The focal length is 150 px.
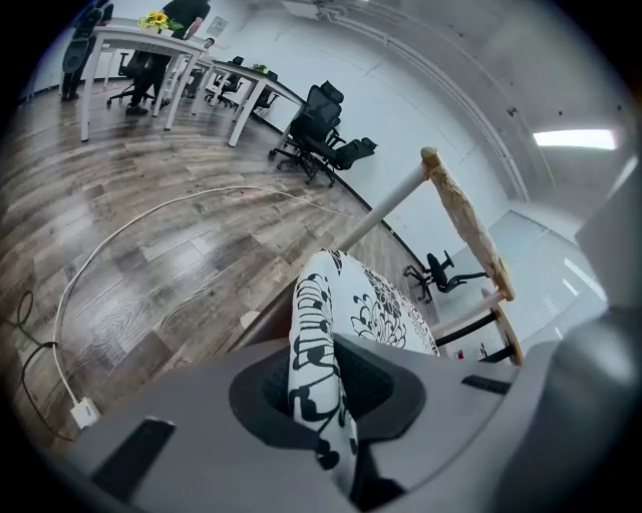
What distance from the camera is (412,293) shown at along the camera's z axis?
6.028 feet

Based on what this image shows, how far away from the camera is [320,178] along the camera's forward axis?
2096mm

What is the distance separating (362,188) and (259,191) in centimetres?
231.2

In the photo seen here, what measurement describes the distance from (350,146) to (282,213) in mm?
1877

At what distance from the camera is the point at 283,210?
1055mm

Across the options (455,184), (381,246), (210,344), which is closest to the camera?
(455,184)

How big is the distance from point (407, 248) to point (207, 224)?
131.79 inches

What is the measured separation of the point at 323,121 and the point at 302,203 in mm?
1191

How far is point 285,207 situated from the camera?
1092mm

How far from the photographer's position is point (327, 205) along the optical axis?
162.3cm

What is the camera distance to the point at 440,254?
9.364 ft

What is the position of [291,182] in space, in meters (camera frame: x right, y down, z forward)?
(-0.308, -0.756, 1.420)

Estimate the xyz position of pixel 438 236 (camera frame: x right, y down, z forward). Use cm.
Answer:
(245.1, -43.7, 271.2)

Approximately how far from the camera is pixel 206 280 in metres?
0.498

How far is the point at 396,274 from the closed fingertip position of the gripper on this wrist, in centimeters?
196.2

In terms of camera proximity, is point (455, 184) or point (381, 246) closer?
point (455, 184)

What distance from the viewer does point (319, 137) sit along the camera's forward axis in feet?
5.297

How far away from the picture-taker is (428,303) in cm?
210.4

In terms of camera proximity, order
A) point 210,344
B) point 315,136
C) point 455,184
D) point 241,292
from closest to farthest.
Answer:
point 455,184 < point 210,344 < point 241,292 < point 315,136

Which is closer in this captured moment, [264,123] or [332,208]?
[332,208]

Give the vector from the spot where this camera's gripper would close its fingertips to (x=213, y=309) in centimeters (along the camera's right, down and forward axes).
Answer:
(-40.0, 13.3, 35.4)

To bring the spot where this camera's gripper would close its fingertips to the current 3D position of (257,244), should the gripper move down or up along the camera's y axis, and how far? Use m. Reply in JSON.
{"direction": "up", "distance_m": 0.119}

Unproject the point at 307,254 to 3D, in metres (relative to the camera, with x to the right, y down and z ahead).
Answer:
(-0.092, -0.017, 0.952)

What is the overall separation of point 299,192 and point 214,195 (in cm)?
82.3

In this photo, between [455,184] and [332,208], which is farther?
[332,208]

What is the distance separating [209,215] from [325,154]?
141.5 centimetres

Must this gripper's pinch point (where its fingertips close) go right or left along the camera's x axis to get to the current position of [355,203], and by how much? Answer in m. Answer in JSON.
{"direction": "right", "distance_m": 0.562}
